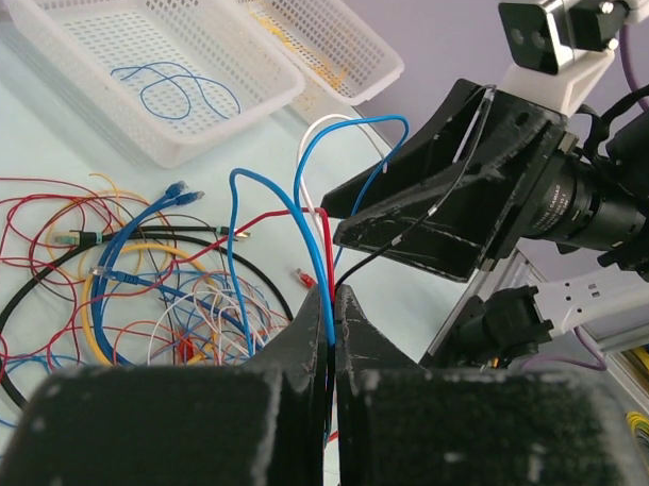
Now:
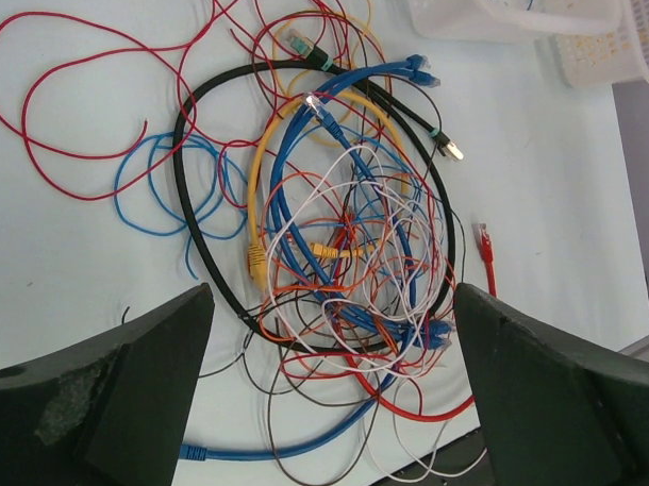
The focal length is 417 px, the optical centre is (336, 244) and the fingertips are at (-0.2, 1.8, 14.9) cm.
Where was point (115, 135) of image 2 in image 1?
out of view
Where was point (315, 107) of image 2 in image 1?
[104, 274]
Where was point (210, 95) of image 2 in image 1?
[10, 320]
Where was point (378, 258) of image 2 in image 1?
[220, 349]
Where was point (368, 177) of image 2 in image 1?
[180, 295]
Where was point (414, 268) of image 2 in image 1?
[252, 338]
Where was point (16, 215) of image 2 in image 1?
out of view
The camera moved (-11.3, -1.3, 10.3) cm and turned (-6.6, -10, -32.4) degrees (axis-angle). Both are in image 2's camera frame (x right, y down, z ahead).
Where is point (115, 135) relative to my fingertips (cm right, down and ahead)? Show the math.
In image 1: out of view, so can't triangulate
Estimated depth ≈ 28.3 cm
Right of the camera ≈ -15.2 cm
Down from the camera ≈ -7.5 cm
Offset = (right, down, depth) − fingertips = (-15.2, -7.5, 28.3) − (-0.2, 1.8, 14.9) = (-15.0, -9.3, 13.4) cm
Between the fingers? no
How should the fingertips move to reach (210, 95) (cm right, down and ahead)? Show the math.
In image 1: (10, 320)
Lens distortion: small
Corrected for the turn = (10, 320) rotated by (6.6, 10, 32.4) degrees = (130, 120)
Shift in x = 130 − 210 = -80 px
Pixels from centre = 130 − 336 = -206 px
Depth = (focal length × move right − pixels from centre × move ahead) ÷ shift = (417 × (-11.3) − (-206) × 10.3) ÷ (-80) = (-4712.1 − (-2121.8)) ÷ (-80) = -2590.3 ÷ (-80) = 32.4 cm
Right of the camera ≈ -9.9 cm
Down from the camera ≈ -11.7 cm
Offset = (right, down, depth) − fingertips = (-9.9, -11.7, 32.4) − (-0.2, 1.8, 14.9) = (-9.7, -13.5, 17.5) cm
Between the fingers? no
